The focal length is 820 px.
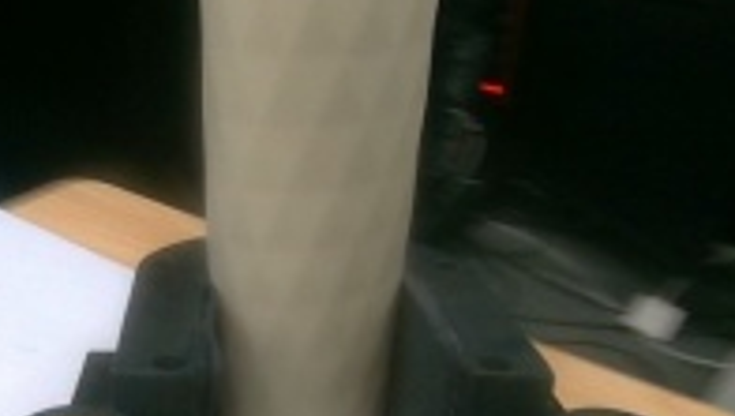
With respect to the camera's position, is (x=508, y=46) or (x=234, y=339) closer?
(x=234, y=339)

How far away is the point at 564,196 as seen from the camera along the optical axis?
1.945 metres

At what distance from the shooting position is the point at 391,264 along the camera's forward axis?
9.0cm

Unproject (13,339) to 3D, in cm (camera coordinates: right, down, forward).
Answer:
(-16.7, 6.1, 36.1)

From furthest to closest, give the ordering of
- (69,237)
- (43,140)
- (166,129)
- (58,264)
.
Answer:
(166,129)
(43,140)
(69,237)
(58,264)

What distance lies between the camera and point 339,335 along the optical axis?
0.088 meters

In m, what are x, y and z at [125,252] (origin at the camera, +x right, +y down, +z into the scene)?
(-0.146, 0.027, 0.477)

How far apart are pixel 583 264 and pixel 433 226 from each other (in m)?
0.328

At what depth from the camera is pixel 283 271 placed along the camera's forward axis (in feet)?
0.276

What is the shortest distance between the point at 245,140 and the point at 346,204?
0.012 m

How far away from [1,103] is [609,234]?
129.5 centimetres

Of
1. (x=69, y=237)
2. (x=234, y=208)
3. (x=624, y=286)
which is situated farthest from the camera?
(x=624, y=286)

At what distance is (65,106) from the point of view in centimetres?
124.5

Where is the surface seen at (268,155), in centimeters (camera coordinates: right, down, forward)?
(-1.0, -0.5, 7.9)

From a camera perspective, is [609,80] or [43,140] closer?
[43,140]

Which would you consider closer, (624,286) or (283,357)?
(283,357)

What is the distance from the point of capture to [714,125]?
63.97 inches

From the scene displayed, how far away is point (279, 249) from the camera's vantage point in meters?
0.083

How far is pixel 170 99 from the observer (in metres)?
1.398

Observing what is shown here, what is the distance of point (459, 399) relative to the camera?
0.252ft

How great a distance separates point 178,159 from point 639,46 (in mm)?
923

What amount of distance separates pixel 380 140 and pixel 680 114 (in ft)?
5.587

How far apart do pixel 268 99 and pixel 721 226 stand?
1.715 metres
